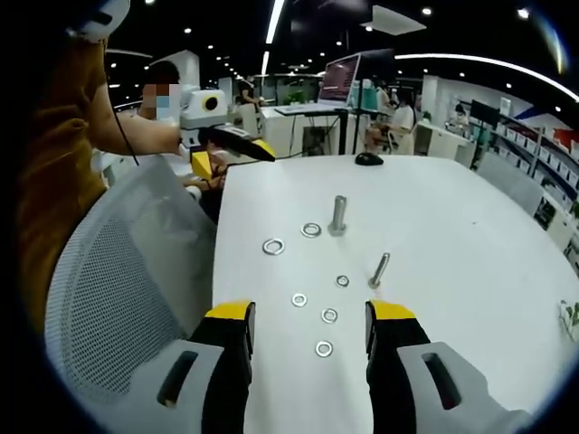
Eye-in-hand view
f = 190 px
depth to the surface at (358, 156)	0.587 m
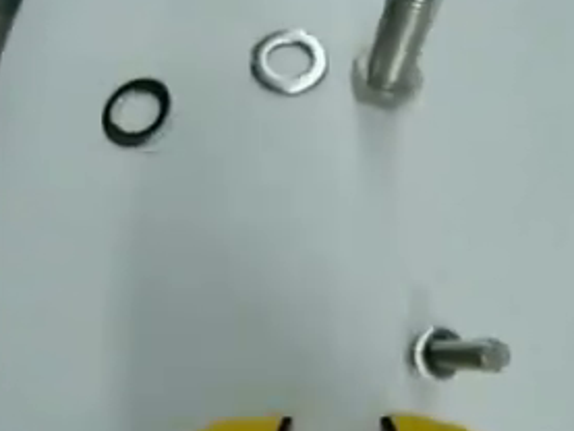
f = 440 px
depth to the surface at (137, 299)	0.165 m
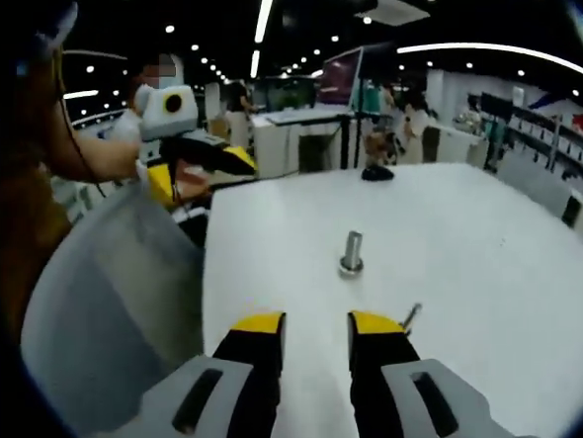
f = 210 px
depth to the surface at (468, 106)	2.353 m
